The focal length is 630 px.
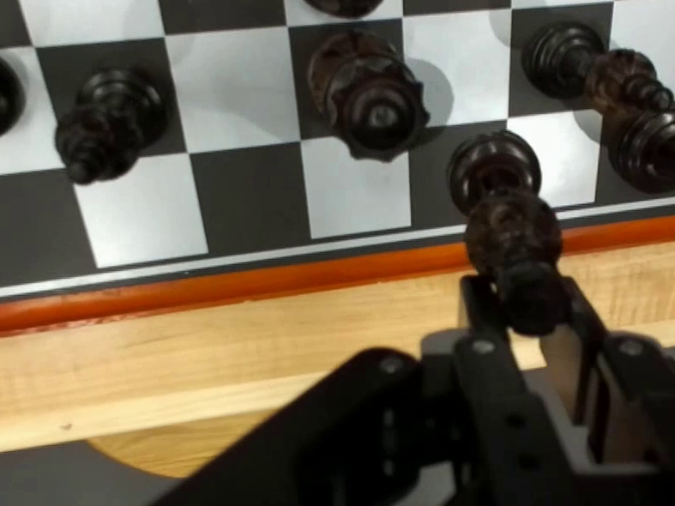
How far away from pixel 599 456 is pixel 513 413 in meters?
0.04

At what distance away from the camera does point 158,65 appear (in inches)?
8.52

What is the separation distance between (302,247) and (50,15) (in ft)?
0.37

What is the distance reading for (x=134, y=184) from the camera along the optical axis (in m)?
0.23

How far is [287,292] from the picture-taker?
0.26m

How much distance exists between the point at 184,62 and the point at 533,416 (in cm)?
17.1

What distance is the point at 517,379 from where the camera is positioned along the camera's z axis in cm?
11.1

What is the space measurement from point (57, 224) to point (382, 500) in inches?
6.75

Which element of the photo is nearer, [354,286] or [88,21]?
[88,21]

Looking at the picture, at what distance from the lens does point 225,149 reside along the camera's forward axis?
230 mm

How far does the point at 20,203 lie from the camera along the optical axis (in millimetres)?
234

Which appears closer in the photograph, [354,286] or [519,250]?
[519,250]

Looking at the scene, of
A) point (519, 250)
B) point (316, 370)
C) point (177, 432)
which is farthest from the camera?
point (177, 432)

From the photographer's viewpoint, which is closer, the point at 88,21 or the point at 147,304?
the point at 88,21

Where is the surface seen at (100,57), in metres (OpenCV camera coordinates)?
(-0.076, -0.063, 0.214)

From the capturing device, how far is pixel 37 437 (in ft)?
0.98

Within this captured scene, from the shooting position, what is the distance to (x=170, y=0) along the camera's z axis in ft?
0.68

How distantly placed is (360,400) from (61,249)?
0.565ft

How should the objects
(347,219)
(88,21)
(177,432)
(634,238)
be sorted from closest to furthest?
(88,21)
(347,219)
(634,238)
(177,432)

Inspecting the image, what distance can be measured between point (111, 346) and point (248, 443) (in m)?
0.20

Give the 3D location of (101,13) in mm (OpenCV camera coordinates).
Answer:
(-74, -76, 209)

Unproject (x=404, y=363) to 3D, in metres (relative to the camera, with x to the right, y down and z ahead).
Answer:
(0.013, 0.021, 0.118)

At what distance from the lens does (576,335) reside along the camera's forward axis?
13.8cm
